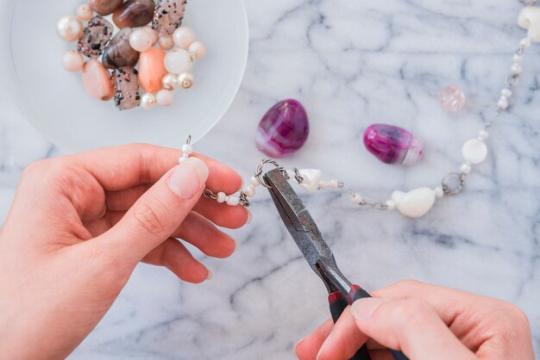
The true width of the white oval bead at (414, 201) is 1.3 centimetres.
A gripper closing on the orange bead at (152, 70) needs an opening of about 1.4 centimetres.
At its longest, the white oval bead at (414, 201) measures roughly 1.9 centimetres.
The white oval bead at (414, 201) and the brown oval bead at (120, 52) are 16.5 centimetres apart.
